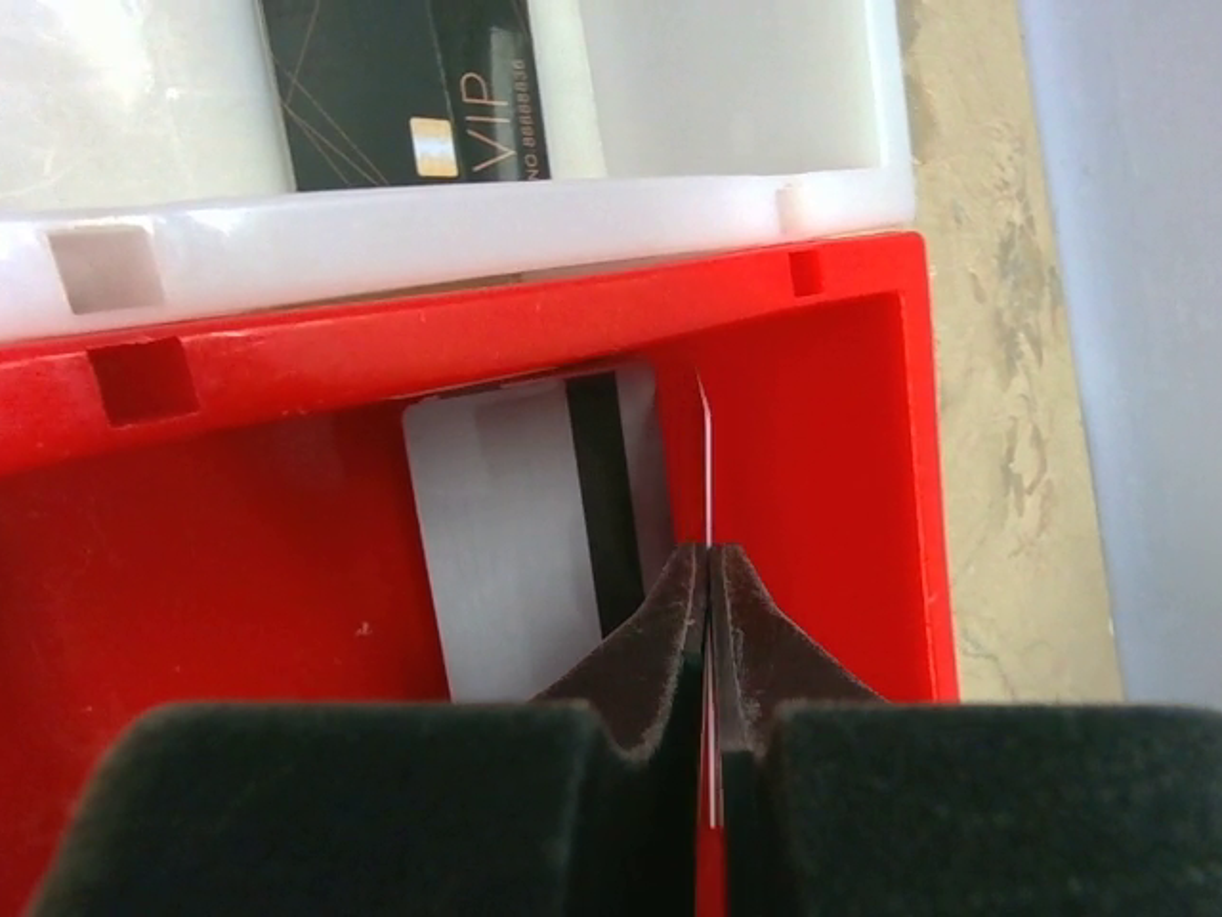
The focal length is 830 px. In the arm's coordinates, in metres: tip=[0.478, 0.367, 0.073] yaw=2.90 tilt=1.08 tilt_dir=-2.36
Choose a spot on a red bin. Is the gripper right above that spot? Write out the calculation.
Red bin: pixel (178, 574)
Spot straight below the gripper: (567, 535)
Error right in the picture ≈ -0.072 m
Error up in the picture ≈ -0.001 m
Picture right, in the arm's axes = (cos(yaw), sin(yaw)) = (cos(2.90), sin(2.90)) = (-0.971, 0.239)
Picture up, in the arm's axes = (-sin(yaw), cos(yaw)) = (-0.239, -0.971)
Move = error right × picture right + error up × picture up = -0.072 × (-0.971, 0.239) + (-0.001) × (-0.239, -0.971) = (0.070, -0.016) m
Target = tip + move = (0.478, 0.367) + (0.070, -0.016) = (0.548, 0.351) m
Length of the move = √(0.070² + (-0.016)²) = 0.072 m
Lined up (within 0.02 m)? 0.072 ≥ 0.02, so no
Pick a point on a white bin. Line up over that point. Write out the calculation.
White bin: pixel (464, 239)
Spot straight below the gripper: (567, 535)
Error right in the picture ≈ -0.057 m
Error up in the picture ≈ 0.045 m
Picture right, in the arm's axes = (cos(yaw), sin(yaw)) = (cos(2.90), sin(2.90)) = (-0.971, 0.239)
Picture up, in the arm's axes = (-sin(yaw), cos(yaw)) = (-0.239, -0.971)
Move = error right × picture right + error up × picture up = -0.057 × (-0.971, 0.239) + 0.045 × (-0.239, -0.971) = (0.045, -0.057) m
Target = tip + move = (0.478, 0.367) + (0.045, -0.057) = (0.523, 0.310) m
Length of the move = √(0.045² + (-0.057)²) = 0.073 m
Lined up already (within 0.02 m)? 0.073 ≥ 0.02, so no
